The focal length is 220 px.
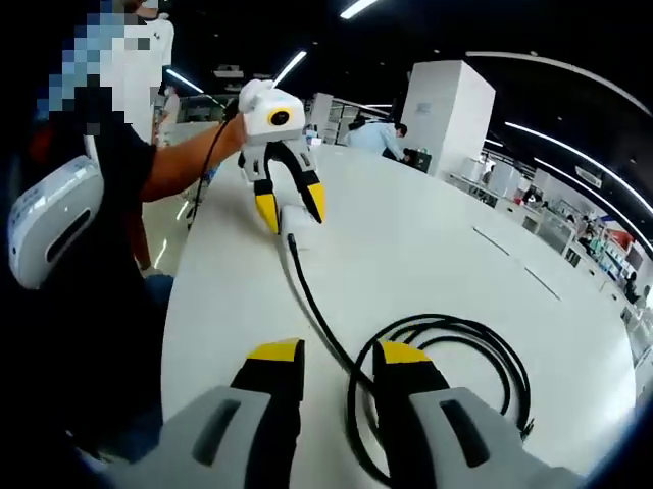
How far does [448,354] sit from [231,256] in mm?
224

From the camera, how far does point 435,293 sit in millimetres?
215

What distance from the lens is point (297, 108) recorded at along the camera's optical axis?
188 millimetres

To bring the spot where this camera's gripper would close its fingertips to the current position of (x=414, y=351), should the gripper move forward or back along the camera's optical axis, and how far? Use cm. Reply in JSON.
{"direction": "back", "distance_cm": 3.4}

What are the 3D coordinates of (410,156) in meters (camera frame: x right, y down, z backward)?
(1.051, -1.335, -2.800)

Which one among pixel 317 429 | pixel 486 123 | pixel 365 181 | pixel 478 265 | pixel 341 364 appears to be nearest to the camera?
pixel 317 429

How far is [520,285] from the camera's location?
10.54 inches

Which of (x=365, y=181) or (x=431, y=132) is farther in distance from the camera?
(x=431, y=132)

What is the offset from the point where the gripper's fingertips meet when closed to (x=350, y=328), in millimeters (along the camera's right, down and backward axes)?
(-2, 7, -31)

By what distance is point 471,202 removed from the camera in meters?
0.828

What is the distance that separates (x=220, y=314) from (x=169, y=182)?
316 millimetres

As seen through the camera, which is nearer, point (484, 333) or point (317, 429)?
point (317, 429)

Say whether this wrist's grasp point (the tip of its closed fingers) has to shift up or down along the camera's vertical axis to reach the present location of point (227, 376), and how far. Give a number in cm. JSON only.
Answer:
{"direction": "down", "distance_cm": 2.3}

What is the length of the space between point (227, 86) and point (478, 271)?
6.910m

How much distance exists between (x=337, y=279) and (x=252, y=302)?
84mm

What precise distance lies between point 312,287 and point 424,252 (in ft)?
0.610

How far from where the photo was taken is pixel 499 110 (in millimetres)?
2851

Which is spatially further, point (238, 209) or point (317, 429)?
point (238, 209)

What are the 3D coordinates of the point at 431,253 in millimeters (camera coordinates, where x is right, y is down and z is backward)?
(138, 7, -299)

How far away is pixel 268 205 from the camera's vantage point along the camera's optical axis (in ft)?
0.774

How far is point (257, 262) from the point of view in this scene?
205mm

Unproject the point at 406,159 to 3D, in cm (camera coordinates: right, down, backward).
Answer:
(101.1, -131.4, -288.0)

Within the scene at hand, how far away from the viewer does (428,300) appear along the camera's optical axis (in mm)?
204

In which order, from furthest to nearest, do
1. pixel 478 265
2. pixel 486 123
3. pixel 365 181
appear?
1. pixel 486 123
2. pixel 365 181
3. pixel 478 265

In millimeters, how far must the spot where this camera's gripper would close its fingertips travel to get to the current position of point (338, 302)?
56

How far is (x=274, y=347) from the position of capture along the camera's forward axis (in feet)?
0.316

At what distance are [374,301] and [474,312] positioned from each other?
0.395ft
